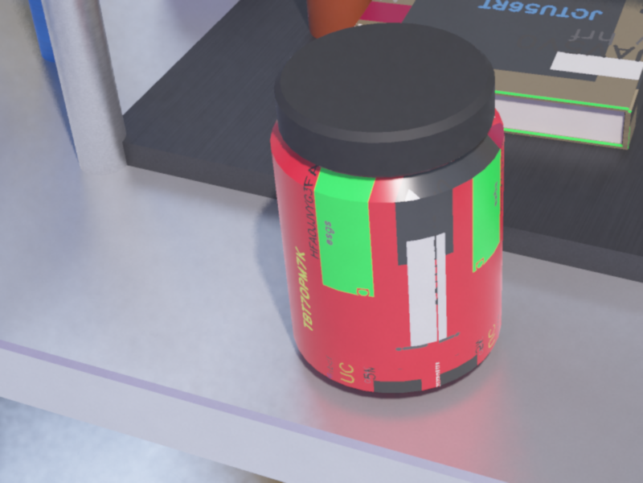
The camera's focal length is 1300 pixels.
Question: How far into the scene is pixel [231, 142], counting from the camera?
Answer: The camera is separated from pixel [231, 142] by 50.9 cm.

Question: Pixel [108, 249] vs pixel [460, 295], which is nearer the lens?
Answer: Looking at pixel [108, 249] and pixel [460, 295], what sits nearer the lens is pixel [460, 295].

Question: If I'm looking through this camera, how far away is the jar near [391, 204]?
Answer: The jar near [391, 204] appears at a camera distance of 35.7 cm.

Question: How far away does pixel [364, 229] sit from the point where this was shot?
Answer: The scene depth at pixel [364, 229] is 36.4 cm.

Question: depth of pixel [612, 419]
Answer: Pixel [612, 419] appears at a camera distance of 39.6 cm.

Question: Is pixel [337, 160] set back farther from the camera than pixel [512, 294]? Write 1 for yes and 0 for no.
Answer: 0

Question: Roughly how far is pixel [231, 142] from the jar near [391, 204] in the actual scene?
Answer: The straight-line distance between pixel [231, 142] and the jar near [391, 204] is 16.3 cm.

